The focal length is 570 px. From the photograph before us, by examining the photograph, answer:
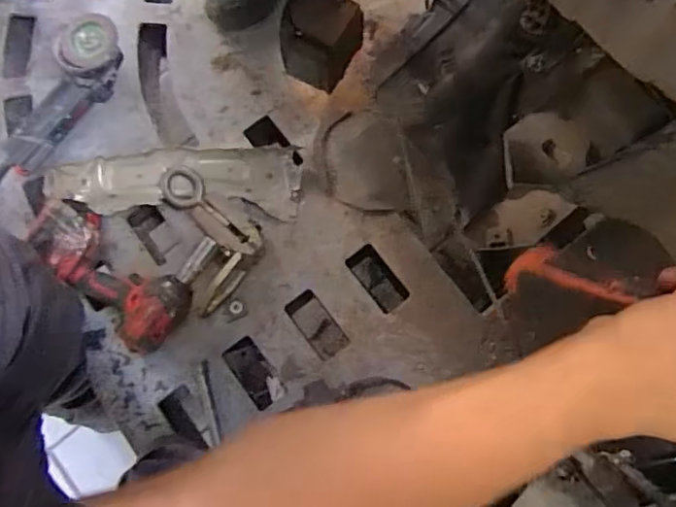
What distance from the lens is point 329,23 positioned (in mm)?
1122

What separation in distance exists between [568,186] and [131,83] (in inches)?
30.92

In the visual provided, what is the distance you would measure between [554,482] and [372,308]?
508 mm

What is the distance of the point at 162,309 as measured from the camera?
850 mm

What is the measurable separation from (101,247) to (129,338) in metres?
0.182

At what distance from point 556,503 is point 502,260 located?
529 millimetres

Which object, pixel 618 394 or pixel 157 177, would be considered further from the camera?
pixel 157 177

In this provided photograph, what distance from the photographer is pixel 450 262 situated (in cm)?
91.3

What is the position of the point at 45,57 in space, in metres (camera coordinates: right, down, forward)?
(-0.534, -0.357, 1.030)

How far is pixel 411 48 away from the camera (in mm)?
978

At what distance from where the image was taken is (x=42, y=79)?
102.2cm

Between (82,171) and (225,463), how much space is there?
0.768 metres

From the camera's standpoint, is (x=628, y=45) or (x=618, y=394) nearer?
(x=618, y=394)

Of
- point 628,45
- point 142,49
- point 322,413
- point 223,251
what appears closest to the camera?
point 322,413

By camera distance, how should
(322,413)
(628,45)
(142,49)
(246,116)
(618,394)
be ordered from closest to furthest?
(618,394) < (322,413) < (628,45) < (246,116) < (142,49)

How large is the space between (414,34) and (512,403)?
2.806ft

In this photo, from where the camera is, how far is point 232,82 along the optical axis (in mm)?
1019

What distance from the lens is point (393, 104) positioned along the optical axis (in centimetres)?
96.6

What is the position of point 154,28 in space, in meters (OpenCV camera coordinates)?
(-0.340, -0.418, 1.050)

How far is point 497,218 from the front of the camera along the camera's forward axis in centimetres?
93.6

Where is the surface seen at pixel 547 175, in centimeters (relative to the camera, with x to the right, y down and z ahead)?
(23.7, -8.9, 64.1)

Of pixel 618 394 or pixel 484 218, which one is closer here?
pixel 618 394

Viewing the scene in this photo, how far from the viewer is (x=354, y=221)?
947 mm
